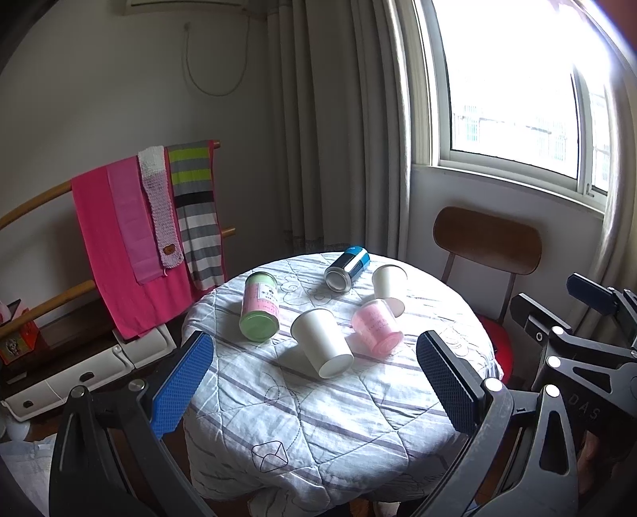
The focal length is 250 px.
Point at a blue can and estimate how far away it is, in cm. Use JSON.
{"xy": [347, 269], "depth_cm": 48.7}
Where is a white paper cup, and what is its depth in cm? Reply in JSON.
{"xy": [322, 342], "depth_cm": 30.9}
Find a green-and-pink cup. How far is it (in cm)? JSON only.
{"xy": [260, 306], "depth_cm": 37.3}
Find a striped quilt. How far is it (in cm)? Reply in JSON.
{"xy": [303, 402], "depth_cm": 27.6}
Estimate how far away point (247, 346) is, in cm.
37.2
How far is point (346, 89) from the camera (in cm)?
86.9
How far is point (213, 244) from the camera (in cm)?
112.4
